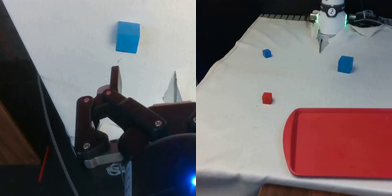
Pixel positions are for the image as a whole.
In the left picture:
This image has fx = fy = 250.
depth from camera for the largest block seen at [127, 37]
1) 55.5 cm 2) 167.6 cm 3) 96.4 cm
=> 1
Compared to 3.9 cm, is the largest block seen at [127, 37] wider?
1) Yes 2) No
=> 1
